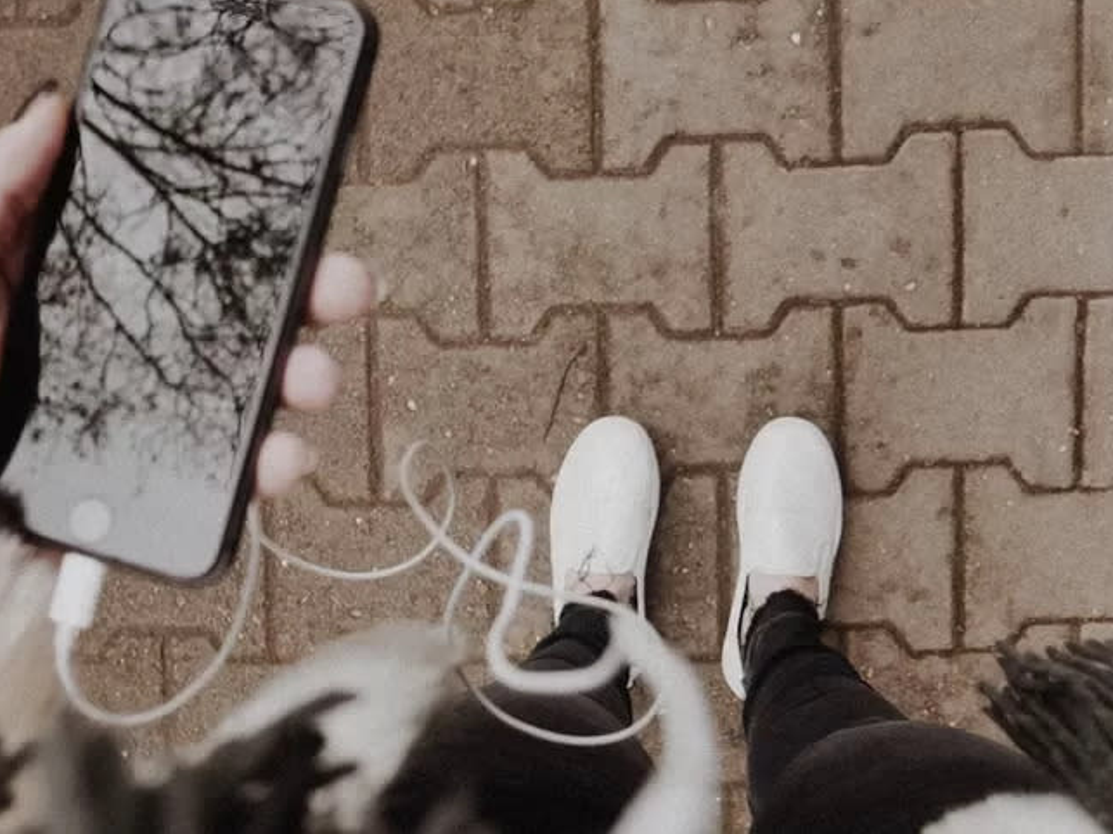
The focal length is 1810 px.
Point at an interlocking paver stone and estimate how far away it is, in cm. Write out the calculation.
Position in the image: (838, 232)
Endpoints: (724, 239), (951, 224)
Size in pixels = sqrt((951 - 724)^2 + (239 - 224)^2) = 227 px
Real size ≈ 19.6 cm
Distance from the camera = focal length * real size / size in pixels = 1810 * 19.6 / 227 = 156.3 cm
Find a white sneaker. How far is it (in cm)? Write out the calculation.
Position in the image: (783, 518)
Endpoints: (741, 694), (807, 424)
Size in pixels = sqrt((807 - 741)^2 + (694 - 424)^2) = 278 px
Real size ≈ 23.8 cm
Distance from the camera = focal length * real size / size in pixels = 1810 * 23.8 / 278 = 155.0 cm
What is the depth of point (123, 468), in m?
1.142
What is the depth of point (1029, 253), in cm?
156.1
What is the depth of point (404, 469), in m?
1.603
